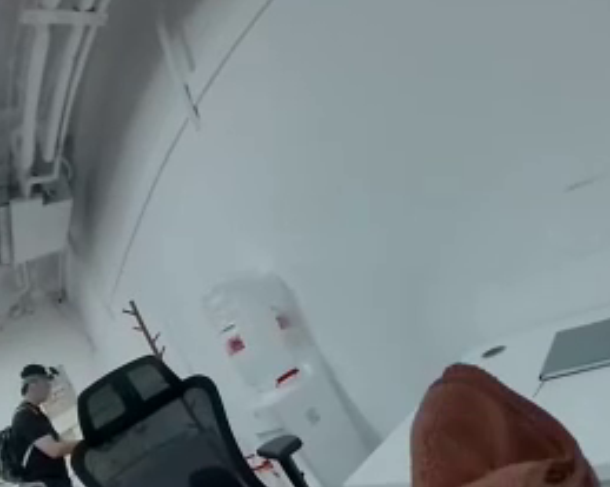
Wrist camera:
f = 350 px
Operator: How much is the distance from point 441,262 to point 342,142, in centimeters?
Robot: Approximately 53.5 centimeters
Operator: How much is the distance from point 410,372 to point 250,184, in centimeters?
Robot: Approximately 104.6 centimeters
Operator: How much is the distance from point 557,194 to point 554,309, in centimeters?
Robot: Approximately 30.9 centimeters
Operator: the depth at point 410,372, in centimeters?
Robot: Approximately 117.8 centimeters
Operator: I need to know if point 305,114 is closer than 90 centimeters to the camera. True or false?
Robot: False
